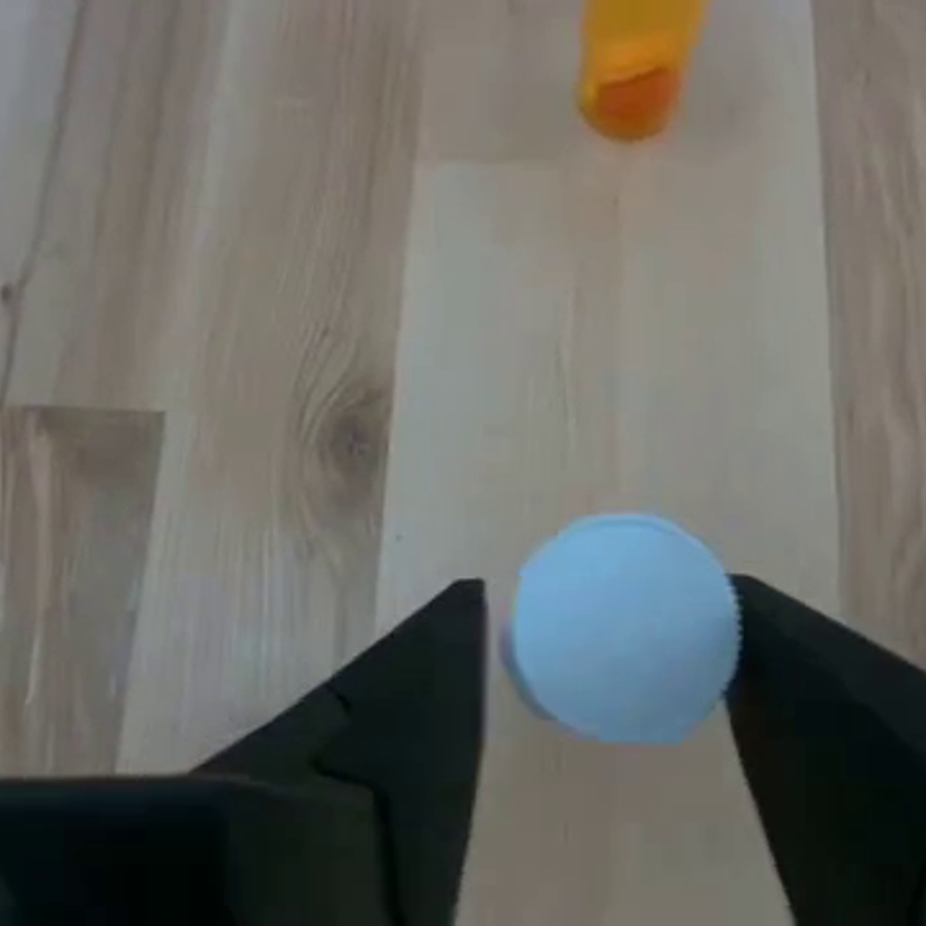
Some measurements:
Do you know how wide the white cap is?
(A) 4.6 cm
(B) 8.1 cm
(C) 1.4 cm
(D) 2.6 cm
(D)
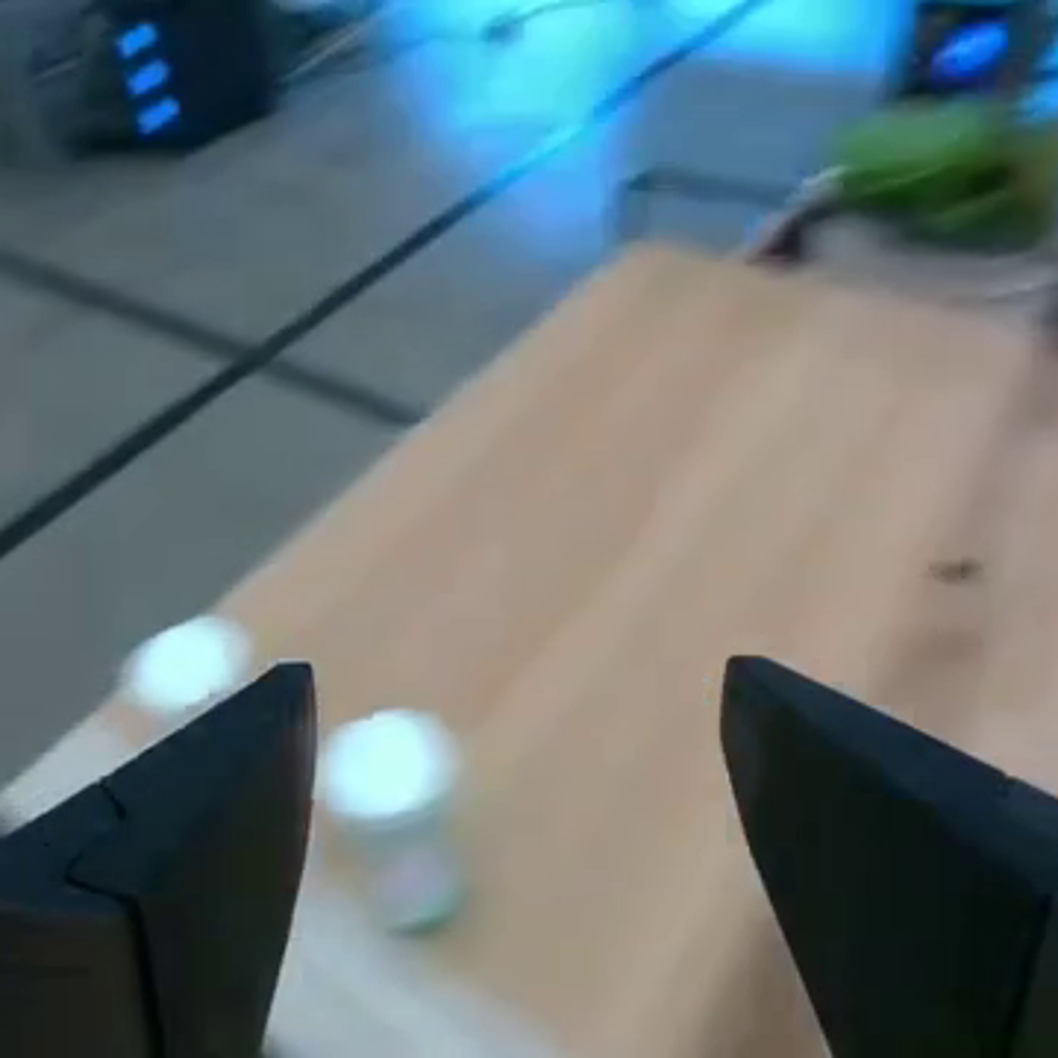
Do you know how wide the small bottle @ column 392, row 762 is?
2.5 cm
